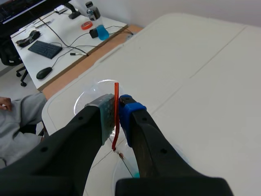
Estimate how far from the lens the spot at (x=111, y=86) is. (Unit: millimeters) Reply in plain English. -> The spot at (x=111, y=86) appears at a camera distance of 414 millimeters.
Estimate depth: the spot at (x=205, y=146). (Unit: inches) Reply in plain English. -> In this image, the depth of the spot at (x=205, y=146) is roughly 10.2 inches.
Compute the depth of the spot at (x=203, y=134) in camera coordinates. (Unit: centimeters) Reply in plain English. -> From where the picture was taken, the spot at (x=203, y=134) is about 27.2 centimeters away.
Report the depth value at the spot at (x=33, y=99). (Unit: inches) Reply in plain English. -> The distance between the lens and the spot at (x=33, y=99) is 45.9 inches.
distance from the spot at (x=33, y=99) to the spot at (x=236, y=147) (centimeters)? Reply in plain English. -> The spot at (x=236, y=147) lies at a distance from the spot at (x=33, y=99) of about 128.5 centimeters.
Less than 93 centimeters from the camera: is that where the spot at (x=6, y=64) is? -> nope
